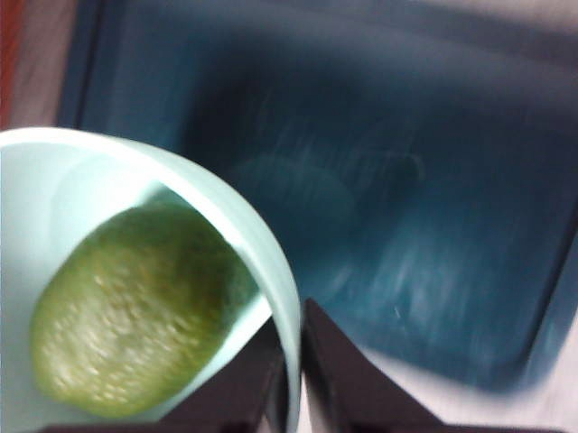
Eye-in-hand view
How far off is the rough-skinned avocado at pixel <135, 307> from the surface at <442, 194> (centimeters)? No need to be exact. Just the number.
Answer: 14
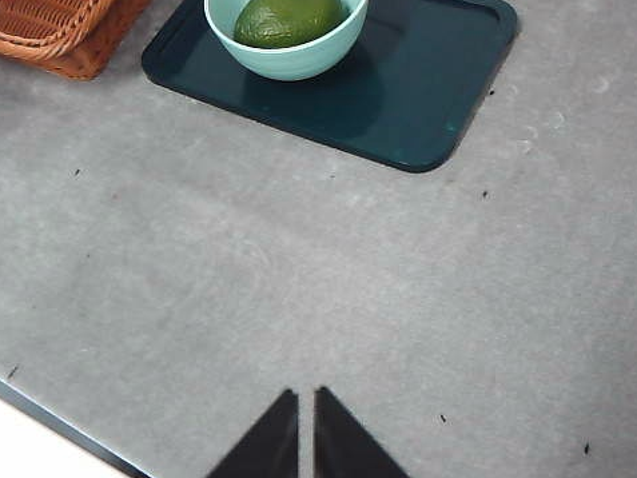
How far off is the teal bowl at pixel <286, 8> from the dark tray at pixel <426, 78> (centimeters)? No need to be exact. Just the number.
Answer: 11
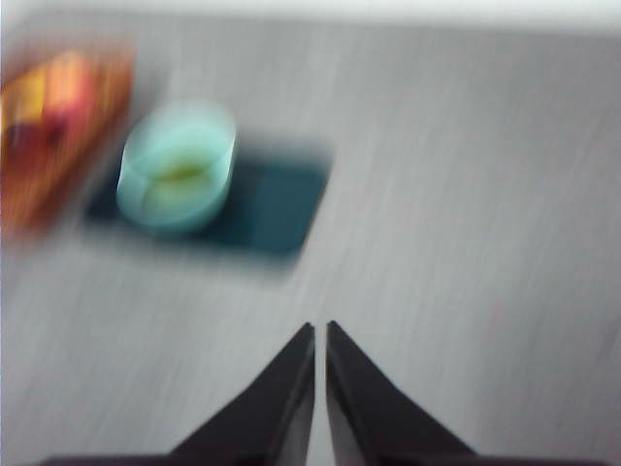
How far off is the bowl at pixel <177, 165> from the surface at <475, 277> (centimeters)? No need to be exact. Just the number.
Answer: 33
